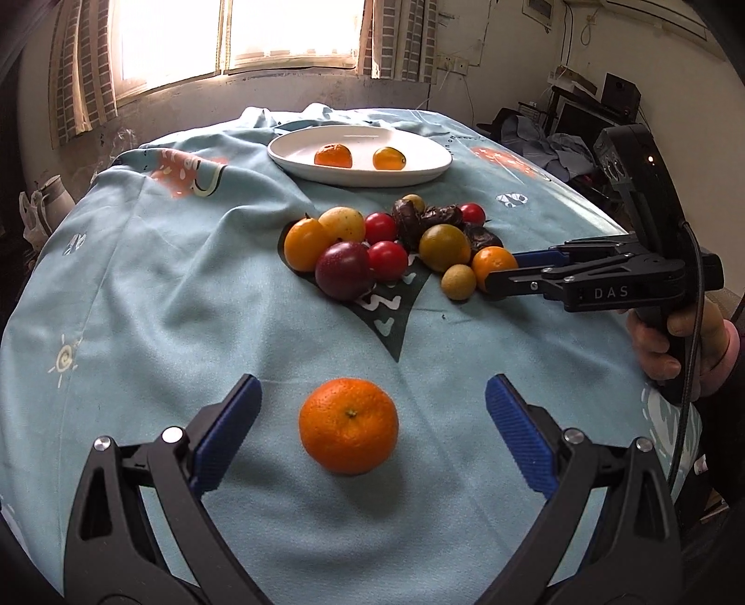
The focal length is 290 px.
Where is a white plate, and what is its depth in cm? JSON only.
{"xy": [293, 150], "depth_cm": 37.2}
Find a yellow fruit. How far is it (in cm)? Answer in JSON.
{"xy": [459, 280], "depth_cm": 19.6}
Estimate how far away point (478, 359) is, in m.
0.168
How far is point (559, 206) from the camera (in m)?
0.349
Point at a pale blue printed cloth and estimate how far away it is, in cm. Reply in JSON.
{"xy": [161, 292], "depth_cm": 17.7}
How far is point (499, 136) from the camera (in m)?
1.050
